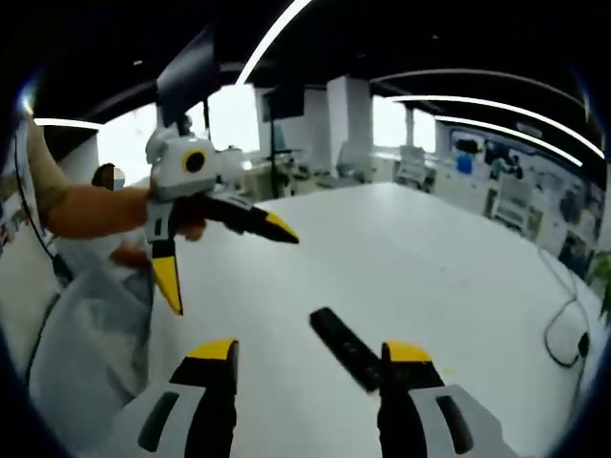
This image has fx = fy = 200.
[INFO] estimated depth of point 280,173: 223.4 cm
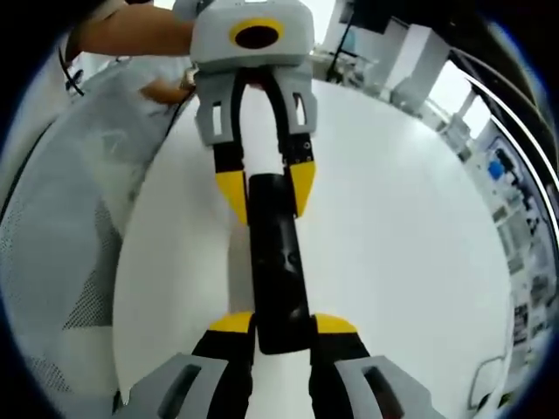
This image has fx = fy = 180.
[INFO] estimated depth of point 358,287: 18.5 cm
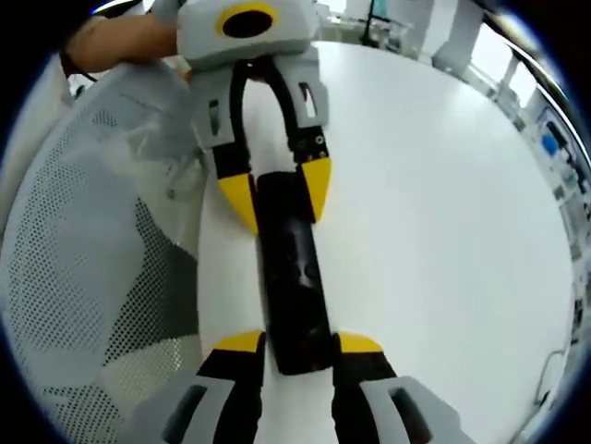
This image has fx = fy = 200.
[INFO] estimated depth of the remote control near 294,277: 12.5 cm
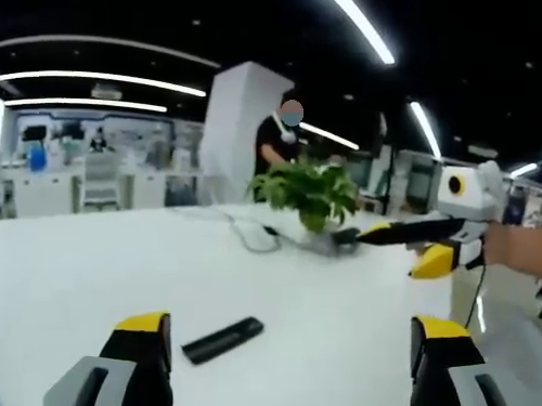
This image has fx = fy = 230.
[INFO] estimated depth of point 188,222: 90.7 cm
